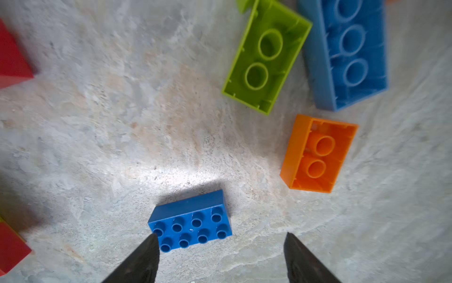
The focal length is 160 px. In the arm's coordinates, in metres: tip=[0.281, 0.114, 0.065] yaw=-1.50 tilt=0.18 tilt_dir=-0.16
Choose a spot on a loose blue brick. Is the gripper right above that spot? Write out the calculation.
Loose blue brick: pixel (193, 224)
Spot straight below the gripper: (218, 207)
Offset right in the image ≈ -0.020 m
Offset up in the image ≈ -0.012 m
Image right, in the arm's axes = (cos(yaw), sin(yaw)) = (cos(-1.50), sin(-1.50)) = (0.071, -0.997)
Image up, in the arm's axes = (-sin(yaw), cos(yaw)) = (0.997, 0.071)
Move = offset right · image right + offset up · image up = -0.020 · (0.071, -0.997) + (-0.012) · (0.997, 0.071) = (-0.013, 0.019) m
New position = tip + move = (0.281, 0.114) + (-0.013, 0.019) = (0.268, 0.133) m
Length of the move = √((-0.013)² + 0.019²) = 0.023 m
Lined up (within 0.02 m)? 0.023 ≥ 0.02, so no
